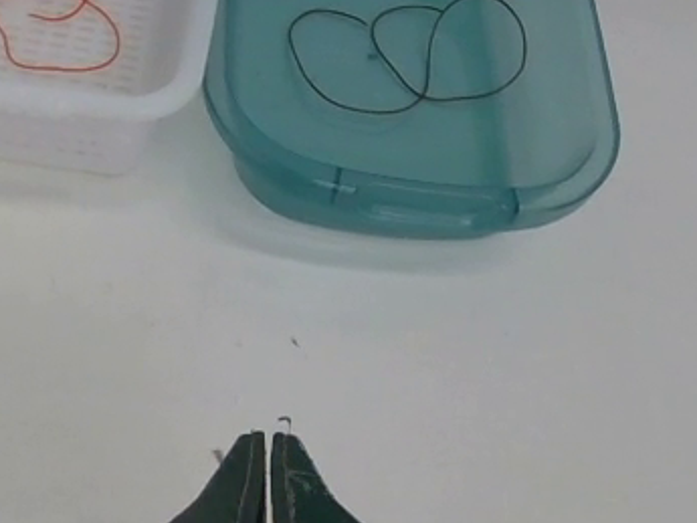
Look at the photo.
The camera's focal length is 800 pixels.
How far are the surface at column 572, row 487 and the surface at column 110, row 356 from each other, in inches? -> 10.9 in
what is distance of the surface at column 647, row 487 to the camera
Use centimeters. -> 47.3 cm
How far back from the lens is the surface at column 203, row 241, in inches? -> 19.1 in
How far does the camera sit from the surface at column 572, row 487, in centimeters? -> 46.0 cm
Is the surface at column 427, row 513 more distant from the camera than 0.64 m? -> No
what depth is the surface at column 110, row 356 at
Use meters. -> 0.432 m
